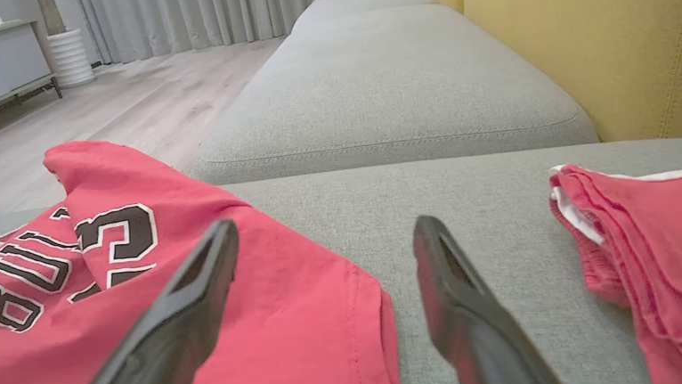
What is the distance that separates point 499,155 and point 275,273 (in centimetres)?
26.5

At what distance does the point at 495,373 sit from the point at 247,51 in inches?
131.61

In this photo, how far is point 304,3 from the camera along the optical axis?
3436 millimetres

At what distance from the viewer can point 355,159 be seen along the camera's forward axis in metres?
0.56

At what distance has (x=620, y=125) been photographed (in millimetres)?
559

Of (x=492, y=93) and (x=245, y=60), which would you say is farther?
(x=245, y=60)

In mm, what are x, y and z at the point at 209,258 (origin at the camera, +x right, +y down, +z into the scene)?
(-28, 14, 91)

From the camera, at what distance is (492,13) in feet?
3.55

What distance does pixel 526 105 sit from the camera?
0.57 meters

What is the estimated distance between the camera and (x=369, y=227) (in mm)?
306

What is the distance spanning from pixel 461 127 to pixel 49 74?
9.714ft

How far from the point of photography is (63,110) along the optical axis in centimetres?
244.9

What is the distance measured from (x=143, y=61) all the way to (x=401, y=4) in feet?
8.94

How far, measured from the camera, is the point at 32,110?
257.2 centimetres

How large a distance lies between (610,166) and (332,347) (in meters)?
0.29

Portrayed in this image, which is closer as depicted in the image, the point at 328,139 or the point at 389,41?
the point at 328,139

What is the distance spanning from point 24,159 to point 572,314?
83.25 inches

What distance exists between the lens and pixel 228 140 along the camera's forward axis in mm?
616

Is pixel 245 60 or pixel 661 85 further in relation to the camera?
pixel 245 60

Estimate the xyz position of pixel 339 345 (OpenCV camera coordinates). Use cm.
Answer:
(-0.1, 7.2, 20.6)

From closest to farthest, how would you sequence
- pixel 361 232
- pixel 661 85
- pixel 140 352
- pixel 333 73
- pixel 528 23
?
pixel 140 352 → pixel 361 232 → pixel 661 85 → pixel 333 73 → pixel 528 23

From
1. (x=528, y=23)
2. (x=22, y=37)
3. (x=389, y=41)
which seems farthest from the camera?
(x=22, y=37)

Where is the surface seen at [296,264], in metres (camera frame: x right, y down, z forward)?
(-0.026, 0.042, 0.251)
